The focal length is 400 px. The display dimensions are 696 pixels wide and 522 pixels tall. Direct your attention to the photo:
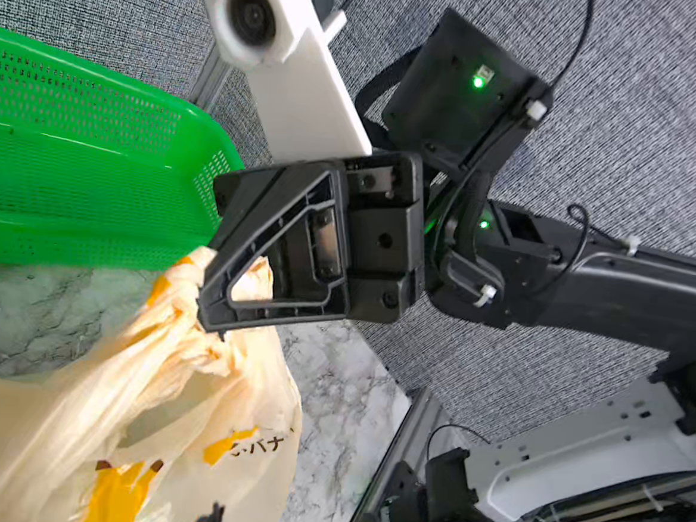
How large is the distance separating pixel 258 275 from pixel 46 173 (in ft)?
1.436

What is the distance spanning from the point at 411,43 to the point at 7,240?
2.050 ft

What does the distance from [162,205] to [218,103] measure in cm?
37.3

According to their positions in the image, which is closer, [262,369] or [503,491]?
[262,369]

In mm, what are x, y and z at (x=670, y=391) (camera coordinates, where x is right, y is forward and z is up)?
(258, 367, -102)

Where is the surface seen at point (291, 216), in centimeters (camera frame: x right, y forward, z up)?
(-2.4, 16.5, 1.7)

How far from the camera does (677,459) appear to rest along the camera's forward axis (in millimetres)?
354

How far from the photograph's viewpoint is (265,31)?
160 mm

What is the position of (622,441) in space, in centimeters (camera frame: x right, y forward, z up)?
(22.9, 37.3, -14.6)

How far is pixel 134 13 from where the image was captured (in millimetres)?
610

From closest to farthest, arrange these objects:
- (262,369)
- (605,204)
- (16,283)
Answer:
(262,369) < (16,283) < (605,204)

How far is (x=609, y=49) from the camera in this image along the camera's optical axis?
0.616m

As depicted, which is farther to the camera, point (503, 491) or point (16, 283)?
point (503, 491)

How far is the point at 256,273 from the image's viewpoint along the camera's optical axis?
159mm

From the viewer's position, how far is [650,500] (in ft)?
2.096

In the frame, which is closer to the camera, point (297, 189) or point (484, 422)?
point (297, 189)

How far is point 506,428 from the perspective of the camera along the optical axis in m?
0.759

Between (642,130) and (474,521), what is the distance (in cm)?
51.9

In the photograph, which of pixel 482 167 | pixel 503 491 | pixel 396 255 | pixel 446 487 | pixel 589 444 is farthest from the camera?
pixel 446 487

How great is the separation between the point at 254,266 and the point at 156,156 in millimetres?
521

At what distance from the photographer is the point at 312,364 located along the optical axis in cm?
59.4

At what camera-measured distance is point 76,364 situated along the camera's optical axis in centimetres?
10.3

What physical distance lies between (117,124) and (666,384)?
0.655m
